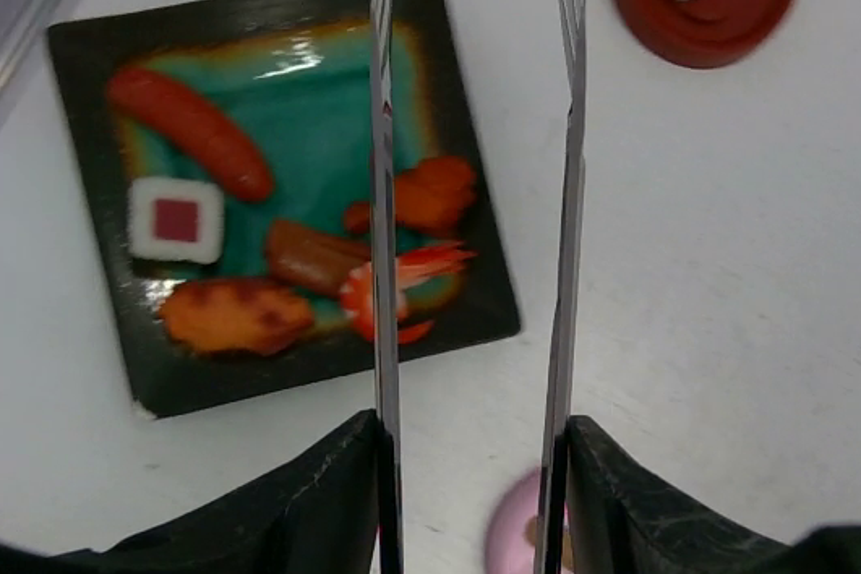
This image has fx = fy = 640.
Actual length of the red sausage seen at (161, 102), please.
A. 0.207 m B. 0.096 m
B
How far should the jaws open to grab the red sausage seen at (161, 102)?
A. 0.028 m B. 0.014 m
A
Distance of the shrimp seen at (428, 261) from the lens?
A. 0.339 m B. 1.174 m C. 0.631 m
A
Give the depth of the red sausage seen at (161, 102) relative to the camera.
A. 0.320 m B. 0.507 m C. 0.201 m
A
